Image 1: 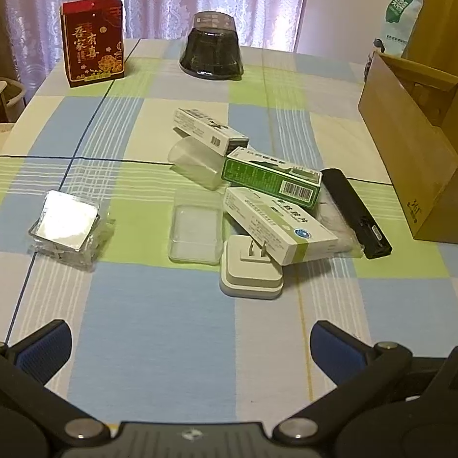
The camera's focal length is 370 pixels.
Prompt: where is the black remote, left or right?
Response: Right.

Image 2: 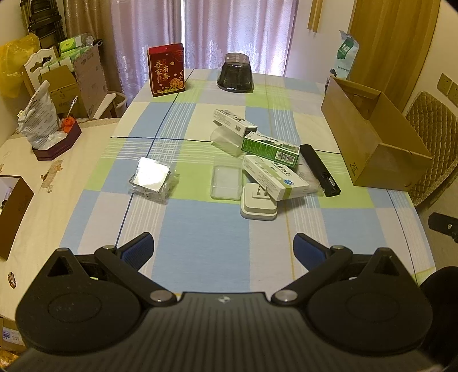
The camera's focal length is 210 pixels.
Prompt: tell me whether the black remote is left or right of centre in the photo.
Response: Right.

